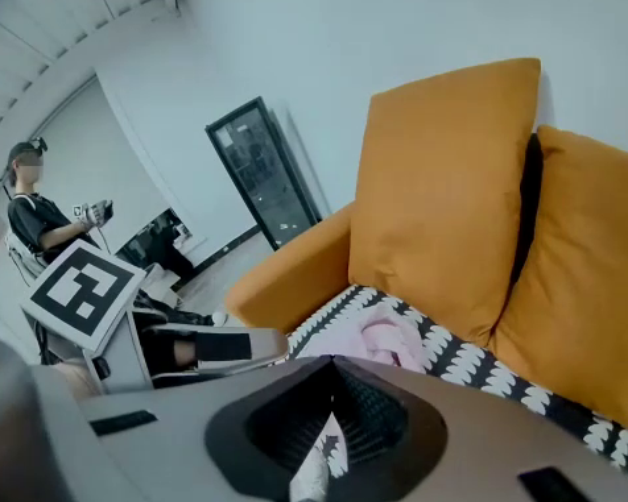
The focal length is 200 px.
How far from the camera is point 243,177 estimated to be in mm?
1204

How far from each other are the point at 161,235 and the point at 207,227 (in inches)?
21.35

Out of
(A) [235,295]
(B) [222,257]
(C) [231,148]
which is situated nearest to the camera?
(A) [235,295]

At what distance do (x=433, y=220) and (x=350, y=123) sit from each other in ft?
2.045

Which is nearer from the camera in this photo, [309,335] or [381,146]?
[381,146]

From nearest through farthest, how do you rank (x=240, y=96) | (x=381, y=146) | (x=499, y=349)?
(x=499, y=349) < (x=381, y=146) < (x=240, y=96)

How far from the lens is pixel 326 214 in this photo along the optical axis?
146.8 cm

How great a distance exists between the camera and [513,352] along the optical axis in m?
0.193

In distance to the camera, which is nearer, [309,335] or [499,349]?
[499,349]

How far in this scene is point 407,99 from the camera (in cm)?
32.5

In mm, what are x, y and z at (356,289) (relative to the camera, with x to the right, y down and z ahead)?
(111, 100, 505)

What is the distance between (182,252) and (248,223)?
854mm

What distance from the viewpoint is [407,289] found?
0.335m

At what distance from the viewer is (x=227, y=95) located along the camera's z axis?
162.1 centimetres

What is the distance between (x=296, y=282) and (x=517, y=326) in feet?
1.431

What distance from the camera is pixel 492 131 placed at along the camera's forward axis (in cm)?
19.7

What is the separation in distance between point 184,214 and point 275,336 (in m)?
2.405

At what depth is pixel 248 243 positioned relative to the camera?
92.41 inches

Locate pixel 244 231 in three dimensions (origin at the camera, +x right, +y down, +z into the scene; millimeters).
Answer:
(-838, -239, 2375)

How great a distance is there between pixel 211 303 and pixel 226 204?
3.590 feet

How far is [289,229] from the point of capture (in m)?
1.392

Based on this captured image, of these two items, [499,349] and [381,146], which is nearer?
[499,349]

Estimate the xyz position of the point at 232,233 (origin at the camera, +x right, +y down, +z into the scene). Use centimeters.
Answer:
(-96.9, -20.5, 232.7)
